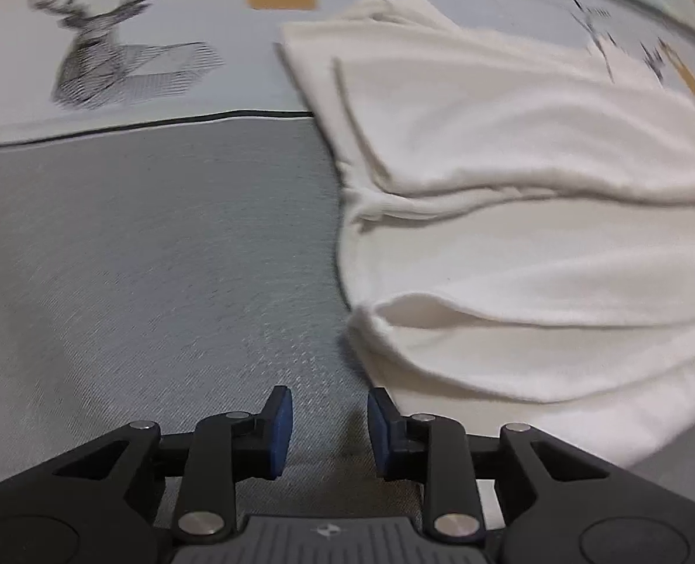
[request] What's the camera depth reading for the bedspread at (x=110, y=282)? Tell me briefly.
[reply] Maybe 194 mm.
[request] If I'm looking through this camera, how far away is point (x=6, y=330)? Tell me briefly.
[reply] About 171 mm from the camera.
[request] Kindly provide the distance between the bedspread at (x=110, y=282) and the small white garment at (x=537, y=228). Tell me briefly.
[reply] About 246 mm apart.
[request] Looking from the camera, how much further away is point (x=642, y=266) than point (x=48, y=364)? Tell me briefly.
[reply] It's 76 mm farther away.
